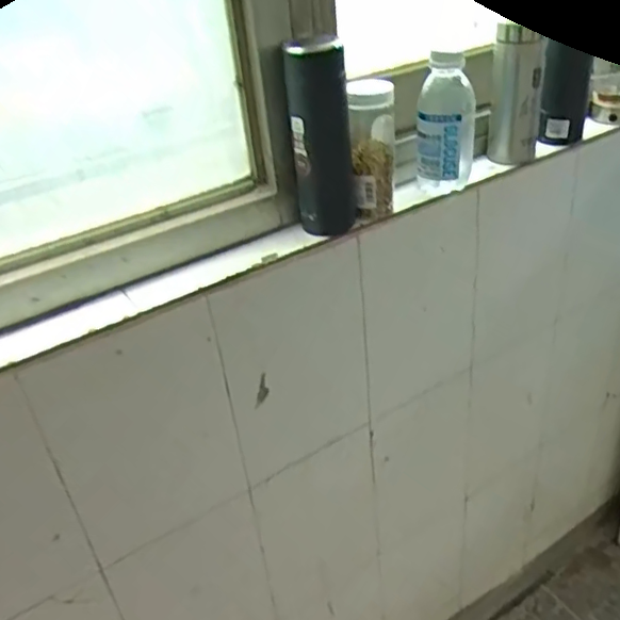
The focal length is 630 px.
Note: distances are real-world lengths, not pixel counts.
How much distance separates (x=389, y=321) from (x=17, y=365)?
1.536ft

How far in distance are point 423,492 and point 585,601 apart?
0.743 m

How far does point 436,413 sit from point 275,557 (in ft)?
1.100

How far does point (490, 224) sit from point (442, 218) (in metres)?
0.096

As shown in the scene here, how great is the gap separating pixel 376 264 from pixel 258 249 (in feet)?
0.509

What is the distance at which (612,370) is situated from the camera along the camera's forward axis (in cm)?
130.1

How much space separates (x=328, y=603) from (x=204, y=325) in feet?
2.049

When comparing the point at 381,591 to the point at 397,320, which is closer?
the point at 397,320

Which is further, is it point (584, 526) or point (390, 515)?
point (584, 526)

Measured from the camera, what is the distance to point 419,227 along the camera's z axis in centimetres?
81.7

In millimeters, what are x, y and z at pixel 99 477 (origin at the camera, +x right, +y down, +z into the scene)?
(-236, 188, 706)

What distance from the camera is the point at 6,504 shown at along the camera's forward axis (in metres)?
0.662

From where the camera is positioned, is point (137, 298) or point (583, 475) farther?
point (583, 475)

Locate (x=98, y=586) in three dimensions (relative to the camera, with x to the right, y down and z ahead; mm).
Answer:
(-256, 334, 762)

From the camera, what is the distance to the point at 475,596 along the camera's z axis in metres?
1.405

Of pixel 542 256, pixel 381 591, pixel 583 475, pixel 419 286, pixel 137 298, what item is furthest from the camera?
pixel 583 475

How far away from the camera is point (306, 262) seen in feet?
2.415

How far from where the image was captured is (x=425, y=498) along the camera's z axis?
3.612 ft

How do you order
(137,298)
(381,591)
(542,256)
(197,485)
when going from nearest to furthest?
(137,298)
(197,485)
(542,256)
(381,591)

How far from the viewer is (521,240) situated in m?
0.942

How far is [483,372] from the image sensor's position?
40.86 inches

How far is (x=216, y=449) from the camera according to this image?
77.7 cm

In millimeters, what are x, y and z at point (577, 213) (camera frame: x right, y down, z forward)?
(427, -154, 1004)
